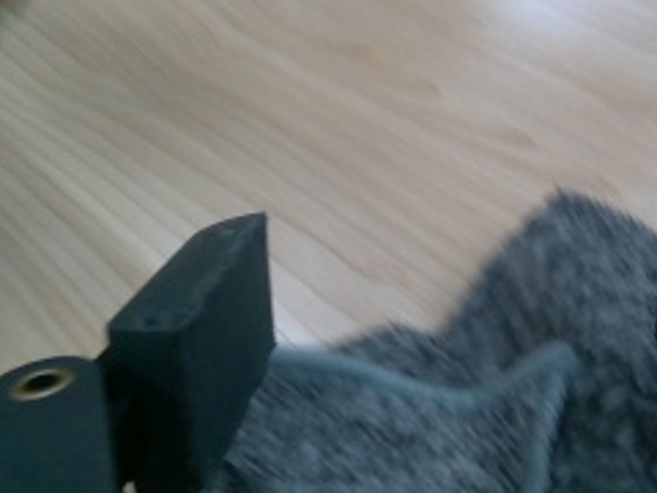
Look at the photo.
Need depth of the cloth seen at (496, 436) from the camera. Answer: 15 cm
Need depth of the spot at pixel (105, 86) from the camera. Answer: 26 cm
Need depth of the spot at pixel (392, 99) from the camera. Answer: 25 cm
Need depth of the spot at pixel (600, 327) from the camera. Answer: 16 cm
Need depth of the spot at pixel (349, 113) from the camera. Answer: 25 cm
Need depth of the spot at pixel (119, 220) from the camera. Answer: 21 cm
